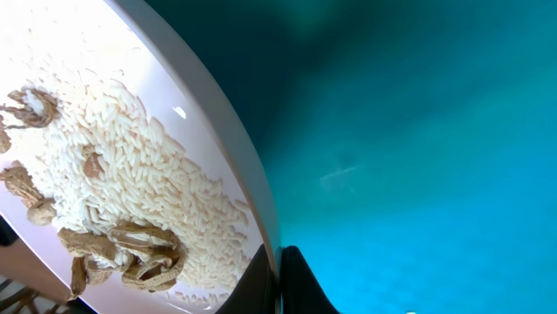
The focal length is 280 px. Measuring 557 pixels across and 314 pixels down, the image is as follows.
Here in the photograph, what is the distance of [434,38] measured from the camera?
0.11 m

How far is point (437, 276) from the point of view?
0.17 m

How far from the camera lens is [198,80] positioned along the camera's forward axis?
0.07m

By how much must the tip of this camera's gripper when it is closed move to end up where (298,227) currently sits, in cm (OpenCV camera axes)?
(1.4, 1.1, 8.6)

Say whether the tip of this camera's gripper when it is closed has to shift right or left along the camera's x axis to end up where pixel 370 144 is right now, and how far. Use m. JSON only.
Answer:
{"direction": "right", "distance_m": 0.045}

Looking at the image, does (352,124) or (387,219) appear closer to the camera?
(352,124)

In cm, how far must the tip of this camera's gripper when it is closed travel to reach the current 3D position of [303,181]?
7.1

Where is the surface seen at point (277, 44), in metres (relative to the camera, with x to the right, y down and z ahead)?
(-0.001, -0.050, 0.125)

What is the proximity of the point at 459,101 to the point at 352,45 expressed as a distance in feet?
0.17

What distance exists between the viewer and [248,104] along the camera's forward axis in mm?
145

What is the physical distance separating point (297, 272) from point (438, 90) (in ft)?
0.31

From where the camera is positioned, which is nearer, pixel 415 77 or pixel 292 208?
pixel 415 77

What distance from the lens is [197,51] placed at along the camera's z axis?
13.7 centimetres

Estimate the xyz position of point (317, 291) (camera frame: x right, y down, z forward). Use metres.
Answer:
(0.009, 0.030, 0.063)

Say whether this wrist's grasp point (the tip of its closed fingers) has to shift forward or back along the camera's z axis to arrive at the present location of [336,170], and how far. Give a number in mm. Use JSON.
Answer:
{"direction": "forward", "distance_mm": 56}

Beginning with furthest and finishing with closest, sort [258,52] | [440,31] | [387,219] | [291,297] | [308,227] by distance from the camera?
[308,227] > [387,219] > [258,52] > [440,31] > [291,297]

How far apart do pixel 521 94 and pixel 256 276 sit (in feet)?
0.40

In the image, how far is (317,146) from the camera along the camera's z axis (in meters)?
0.15

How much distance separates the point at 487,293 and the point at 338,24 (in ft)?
0.58

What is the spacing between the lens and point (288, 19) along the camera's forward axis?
0.12 m

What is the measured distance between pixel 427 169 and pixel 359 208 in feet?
0.14

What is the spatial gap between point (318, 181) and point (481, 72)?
0.09 metres

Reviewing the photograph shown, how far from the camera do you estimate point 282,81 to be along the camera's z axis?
133 mm

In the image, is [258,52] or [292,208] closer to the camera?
[258,52]

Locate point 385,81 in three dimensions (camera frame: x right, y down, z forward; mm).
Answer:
(45, -33, 121)

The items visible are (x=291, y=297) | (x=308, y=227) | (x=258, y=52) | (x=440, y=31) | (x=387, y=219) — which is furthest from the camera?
(x=308, y=227)

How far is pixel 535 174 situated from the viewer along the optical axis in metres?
0.12
